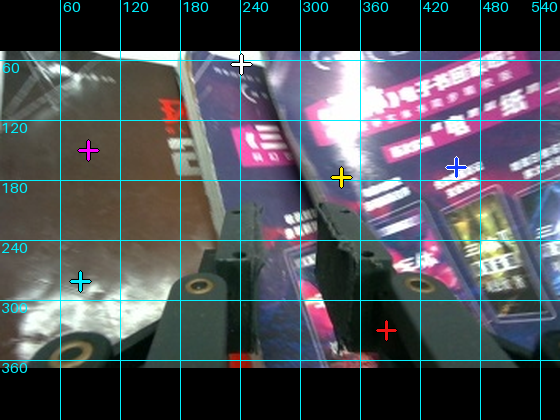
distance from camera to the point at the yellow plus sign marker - 17.5 centimeters
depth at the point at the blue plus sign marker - 17.7 centimeters
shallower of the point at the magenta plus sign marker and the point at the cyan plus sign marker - the point at the cyan plus sign marker
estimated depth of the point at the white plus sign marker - 20.1 centimeters
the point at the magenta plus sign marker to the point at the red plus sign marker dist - 13.2 centimeters
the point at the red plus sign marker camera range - 7.5 centimeters
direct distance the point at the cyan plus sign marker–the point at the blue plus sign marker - 17.4 centimeters
